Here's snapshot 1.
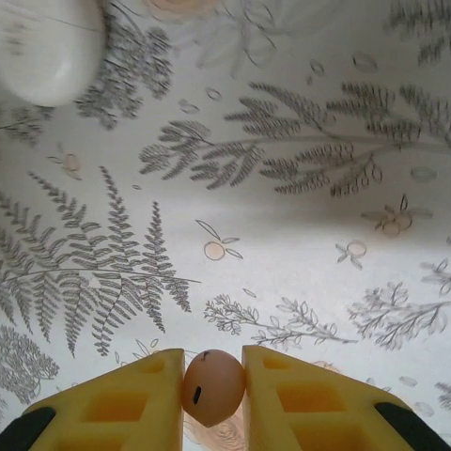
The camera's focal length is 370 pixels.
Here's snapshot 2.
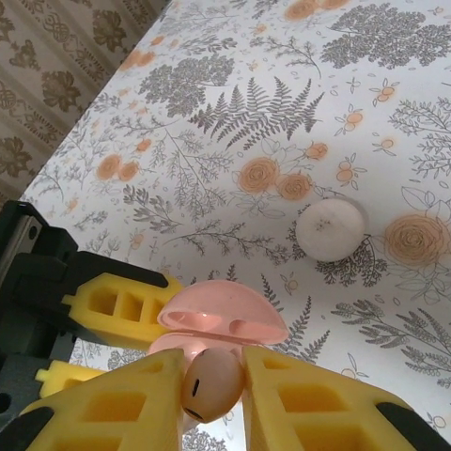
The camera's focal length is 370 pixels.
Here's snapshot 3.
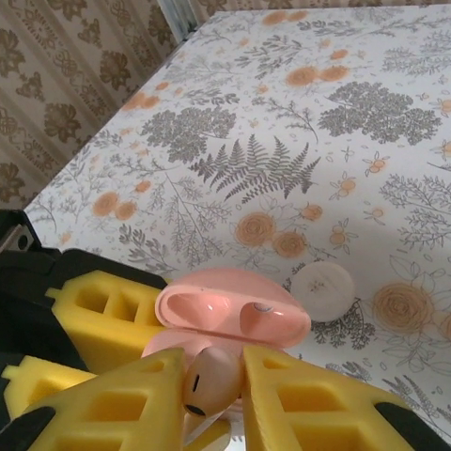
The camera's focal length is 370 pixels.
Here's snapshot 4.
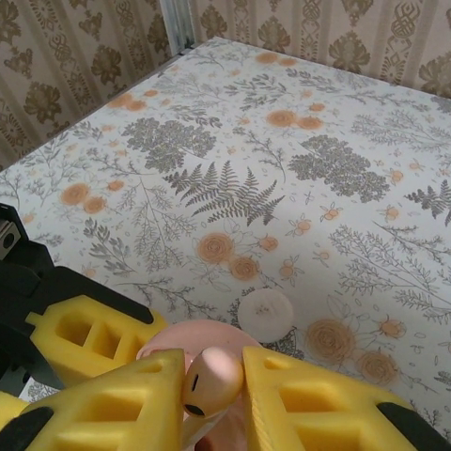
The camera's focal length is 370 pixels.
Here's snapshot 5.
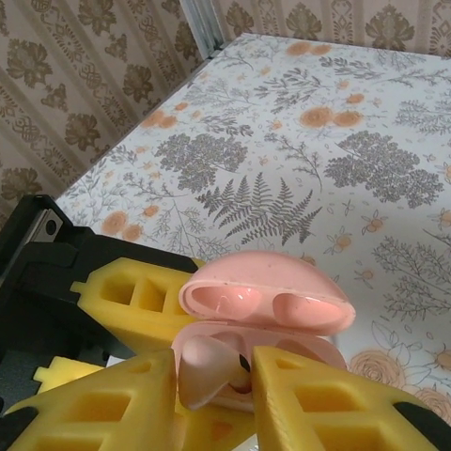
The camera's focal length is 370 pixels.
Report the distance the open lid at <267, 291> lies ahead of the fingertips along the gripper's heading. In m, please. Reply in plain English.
About 0.009 m, forward only.
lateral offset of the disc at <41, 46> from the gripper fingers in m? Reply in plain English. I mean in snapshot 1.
Something like 0.057 m to the left.
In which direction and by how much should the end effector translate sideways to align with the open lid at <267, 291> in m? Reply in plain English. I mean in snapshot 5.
Should be 0.014 m to the right.
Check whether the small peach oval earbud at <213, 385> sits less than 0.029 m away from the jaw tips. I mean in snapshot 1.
yes
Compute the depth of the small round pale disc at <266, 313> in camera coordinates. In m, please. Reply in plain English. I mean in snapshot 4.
I'd say 0.320 m.
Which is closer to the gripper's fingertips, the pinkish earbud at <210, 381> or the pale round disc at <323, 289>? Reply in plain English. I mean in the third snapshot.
The answer is the pinkish earbud.
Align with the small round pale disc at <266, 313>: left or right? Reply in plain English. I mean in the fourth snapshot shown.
For the small round pale disc at <266, 313>, it's right.
